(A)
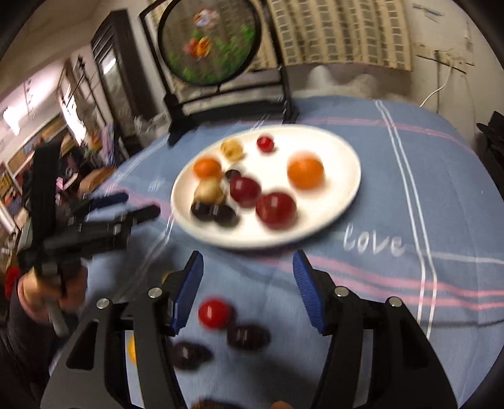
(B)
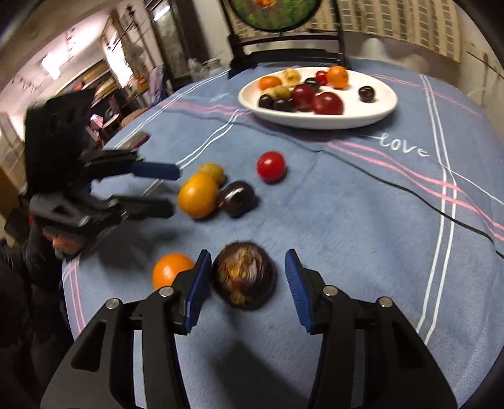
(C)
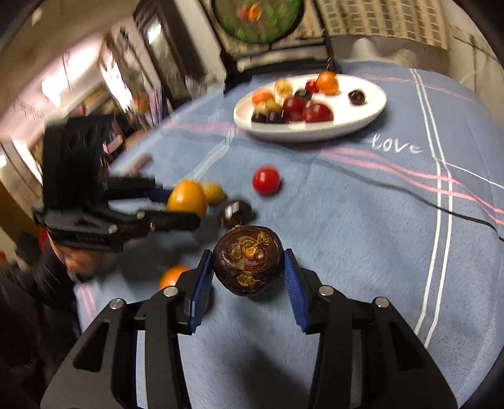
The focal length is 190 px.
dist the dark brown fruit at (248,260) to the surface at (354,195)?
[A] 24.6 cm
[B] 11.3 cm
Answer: [B]
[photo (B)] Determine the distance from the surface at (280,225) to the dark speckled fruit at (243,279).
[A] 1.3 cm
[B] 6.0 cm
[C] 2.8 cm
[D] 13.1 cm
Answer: [B]
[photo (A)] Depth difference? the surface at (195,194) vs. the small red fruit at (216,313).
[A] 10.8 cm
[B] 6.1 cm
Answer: [A]
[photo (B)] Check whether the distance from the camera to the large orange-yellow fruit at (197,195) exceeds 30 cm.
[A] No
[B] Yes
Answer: [A]
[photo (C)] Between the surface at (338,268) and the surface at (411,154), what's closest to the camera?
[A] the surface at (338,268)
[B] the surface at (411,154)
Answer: [A]
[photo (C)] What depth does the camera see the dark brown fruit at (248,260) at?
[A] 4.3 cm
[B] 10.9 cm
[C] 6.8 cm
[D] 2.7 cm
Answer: [B]
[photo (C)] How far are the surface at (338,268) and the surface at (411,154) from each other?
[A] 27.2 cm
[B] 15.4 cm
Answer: [B]
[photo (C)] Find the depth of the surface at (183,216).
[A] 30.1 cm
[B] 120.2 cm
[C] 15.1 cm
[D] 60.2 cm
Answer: [C]
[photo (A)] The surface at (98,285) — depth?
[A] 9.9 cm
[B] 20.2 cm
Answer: [B]
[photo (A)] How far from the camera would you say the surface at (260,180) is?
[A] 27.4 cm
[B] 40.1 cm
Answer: [A]
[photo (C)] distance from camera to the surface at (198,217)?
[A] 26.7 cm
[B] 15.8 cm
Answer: [B]
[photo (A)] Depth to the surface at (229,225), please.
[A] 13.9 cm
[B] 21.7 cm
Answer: [B]
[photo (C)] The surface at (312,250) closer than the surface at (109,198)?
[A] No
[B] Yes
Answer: [B]
